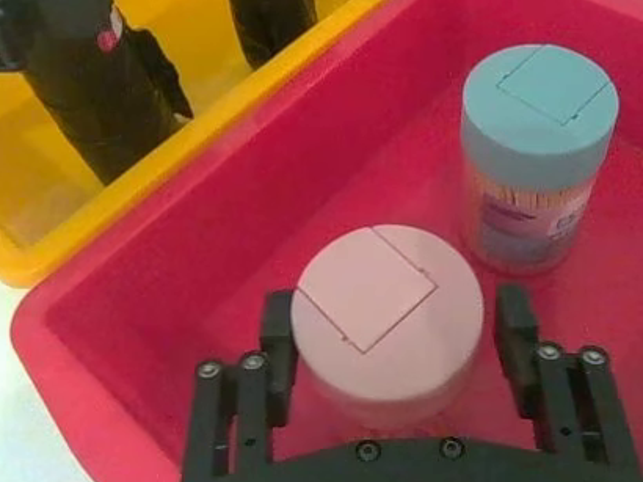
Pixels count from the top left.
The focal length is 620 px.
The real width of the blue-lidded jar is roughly 0.045 meters.
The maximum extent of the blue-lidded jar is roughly 0.087 meters.
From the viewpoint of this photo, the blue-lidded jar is 0.192 meters away.
